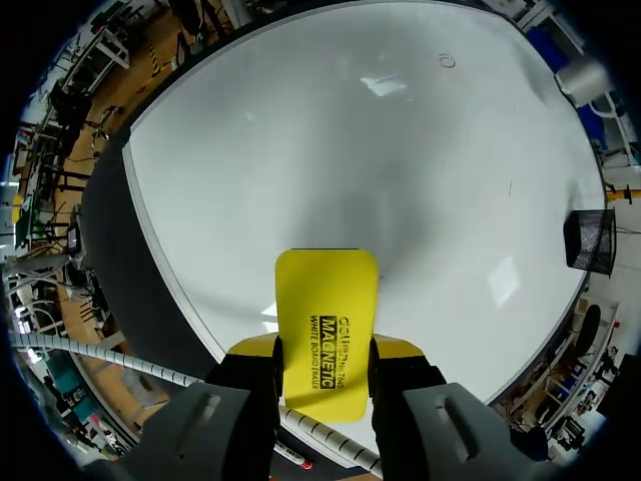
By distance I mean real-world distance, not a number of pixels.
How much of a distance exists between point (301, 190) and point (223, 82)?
0.496 feet

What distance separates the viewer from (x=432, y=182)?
0.506 feet

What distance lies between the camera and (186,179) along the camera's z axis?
15.6cm

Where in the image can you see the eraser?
(328, 321)

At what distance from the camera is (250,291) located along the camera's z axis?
16.2 centimetres

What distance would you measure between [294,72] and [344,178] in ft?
0.392

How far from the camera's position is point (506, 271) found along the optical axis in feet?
0.521

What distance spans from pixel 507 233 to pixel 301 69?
10.18 inches

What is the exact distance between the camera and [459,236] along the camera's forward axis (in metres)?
0.157

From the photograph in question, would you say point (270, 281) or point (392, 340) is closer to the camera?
point (392, 340)

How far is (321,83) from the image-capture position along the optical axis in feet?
0.488

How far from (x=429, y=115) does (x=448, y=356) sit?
0.232m

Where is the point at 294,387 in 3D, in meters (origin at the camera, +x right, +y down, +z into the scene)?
(-0.017, 0.077, 0.095)

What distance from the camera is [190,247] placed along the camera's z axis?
0.160 metres

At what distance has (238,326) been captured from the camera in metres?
0.164

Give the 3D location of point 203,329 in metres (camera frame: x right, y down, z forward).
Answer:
(-0.116, 0.079, 0.165)

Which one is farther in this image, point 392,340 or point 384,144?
point 384,144
